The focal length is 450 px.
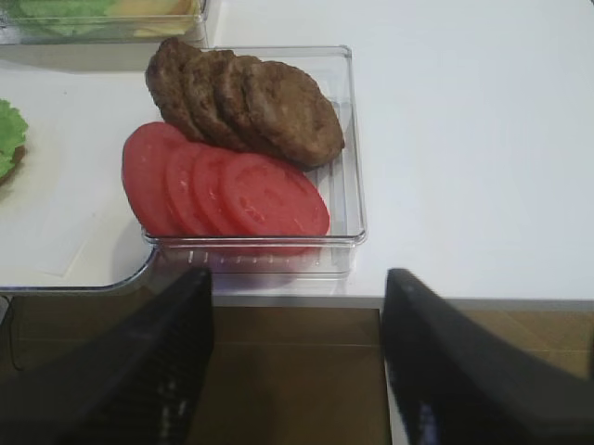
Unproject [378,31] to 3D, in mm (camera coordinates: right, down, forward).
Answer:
(80, -181, 463)

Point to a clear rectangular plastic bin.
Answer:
(348, 185)

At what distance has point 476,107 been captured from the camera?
394 millimetres

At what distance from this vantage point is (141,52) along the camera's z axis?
1.388 ft

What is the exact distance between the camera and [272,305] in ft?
0.985

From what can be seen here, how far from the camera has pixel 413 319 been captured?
0.094m

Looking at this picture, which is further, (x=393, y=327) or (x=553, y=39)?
(x=553, y=39)

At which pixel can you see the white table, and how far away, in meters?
[483,139], 0.370 meters

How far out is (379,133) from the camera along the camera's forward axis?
377mm

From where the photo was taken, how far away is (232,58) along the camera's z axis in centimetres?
33.8

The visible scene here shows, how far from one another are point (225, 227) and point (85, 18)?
280mm

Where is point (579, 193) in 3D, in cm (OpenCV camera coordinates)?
(20.6, -1.1, 33.7)

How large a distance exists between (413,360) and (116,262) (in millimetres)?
257

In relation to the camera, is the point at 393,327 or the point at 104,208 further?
the point at 104,208

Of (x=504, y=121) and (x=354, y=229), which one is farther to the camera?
(x=504, y=121)

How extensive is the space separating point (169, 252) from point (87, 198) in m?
0.107

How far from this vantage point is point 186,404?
9.9cm

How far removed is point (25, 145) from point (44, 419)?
0.384 m

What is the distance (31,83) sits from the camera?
0.419 meters
